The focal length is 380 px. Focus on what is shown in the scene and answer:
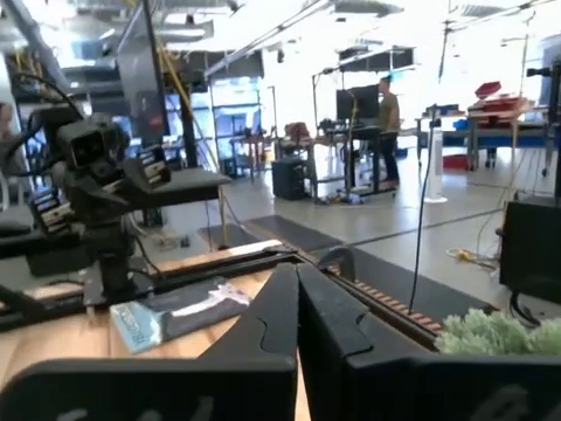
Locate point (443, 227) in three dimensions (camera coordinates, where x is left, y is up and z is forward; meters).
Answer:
(-1.627, -0.170, 3.866)

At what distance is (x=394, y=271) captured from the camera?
2.867 metres

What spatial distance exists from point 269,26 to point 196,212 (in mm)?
2862

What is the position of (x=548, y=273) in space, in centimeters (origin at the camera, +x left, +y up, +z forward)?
(-150.7, -35.2, 218.8)

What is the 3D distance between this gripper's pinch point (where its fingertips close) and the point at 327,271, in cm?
65.1

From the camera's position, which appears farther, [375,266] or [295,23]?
[295,23]

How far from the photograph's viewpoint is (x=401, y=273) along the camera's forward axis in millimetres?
2837

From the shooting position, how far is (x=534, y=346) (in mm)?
291

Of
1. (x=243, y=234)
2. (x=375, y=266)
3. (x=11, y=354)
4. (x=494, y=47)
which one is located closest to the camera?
(x=11, y=354)

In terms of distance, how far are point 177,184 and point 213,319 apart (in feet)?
2.161

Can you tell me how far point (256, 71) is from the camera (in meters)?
5.624

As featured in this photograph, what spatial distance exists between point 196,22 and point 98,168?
540.5 centimetres

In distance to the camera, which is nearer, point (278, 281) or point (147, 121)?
point (278, 281)

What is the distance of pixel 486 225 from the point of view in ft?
12.606

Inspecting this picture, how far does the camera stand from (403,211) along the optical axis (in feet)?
15.120

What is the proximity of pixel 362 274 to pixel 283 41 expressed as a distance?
399.2cm

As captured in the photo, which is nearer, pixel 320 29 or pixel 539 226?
pixel 539 226

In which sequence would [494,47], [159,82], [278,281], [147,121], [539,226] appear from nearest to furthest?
[278,281] < [159,82] < [147,121] < [539,226] < [494,47]

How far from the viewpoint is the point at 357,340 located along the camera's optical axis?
0.065 meters

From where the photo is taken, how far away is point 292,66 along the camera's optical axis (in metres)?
5.640

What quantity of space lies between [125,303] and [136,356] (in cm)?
16.8

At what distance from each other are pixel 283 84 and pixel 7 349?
5.581 meters

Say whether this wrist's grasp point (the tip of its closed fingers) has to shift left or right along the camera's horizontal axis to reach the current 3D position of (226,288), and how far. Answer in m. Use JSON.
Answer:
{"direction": "left", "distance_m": 0.109}

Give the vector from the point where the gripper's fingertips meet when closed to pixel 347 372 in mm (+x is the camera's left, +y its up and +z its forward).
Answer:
(-6, -7, -46)

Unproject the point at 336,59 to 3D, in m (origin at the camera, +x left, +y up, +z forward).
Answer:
(-0.810, 2.222, 5.615)

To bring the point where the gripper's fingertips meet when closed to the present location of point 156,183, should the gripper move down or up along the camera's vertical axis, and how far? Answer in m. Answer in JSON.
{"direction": "up", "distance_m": 0.058}

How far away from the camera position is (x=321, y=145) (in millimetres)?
5365
